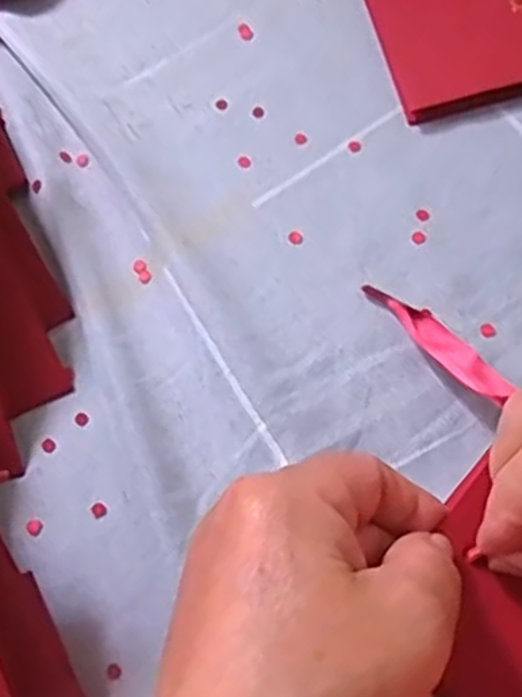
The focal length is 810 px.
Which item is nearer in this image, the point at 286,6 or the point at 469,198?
the point at 469,198

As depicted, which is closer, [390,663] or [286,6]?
[390,663]

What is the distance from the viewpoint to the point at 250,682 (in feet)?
0.550

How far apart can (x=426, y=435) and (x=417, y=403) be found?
0.043 feet

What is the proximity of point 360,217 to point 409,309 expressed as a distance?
50 mm

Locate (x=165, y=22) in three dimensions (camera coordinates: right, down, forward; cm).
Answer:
(-4.4, -15.0, 40.3)

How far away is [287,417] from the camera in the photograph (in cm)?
29.5

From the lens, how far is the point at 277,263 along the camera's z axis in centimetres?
33.7

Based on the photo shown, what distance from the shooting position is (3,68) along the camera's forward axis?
1.286ft

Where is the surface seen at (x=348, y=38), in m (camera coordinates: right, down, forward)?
(0.040, -0.138, 0.387)

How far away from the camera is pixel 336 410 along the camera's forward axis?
30.2cm

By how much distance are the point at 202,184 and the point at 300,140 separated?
47 mm

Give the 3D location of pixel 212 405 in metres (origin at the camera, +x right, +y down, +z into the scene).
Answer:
(-0.018, 0.023, 0.308)

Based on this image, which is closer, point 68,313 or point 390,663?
point 390,663

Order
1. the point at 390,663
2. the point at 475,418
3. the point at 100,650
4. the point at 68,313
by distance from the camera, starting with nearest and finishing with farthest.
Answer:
the point at 390,663, the point at 100,650, the point at 475,418, the point at 68,313

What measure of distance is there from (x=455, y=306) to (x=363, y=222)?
0.177 feet

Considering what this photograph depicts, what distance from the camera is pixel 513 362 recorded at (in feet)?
1.004

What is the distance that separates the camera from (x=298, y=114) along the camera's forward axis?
37.1 cm

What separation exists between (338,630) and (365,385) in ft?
0.474

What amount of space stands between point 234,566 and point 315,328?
149mm

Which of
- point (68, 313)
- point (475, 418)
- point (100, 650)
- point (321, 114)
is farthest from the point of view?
point (321, 114)

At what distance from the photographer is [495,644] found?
0.234 m

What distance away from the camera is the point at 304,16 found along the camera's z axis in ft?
1.304
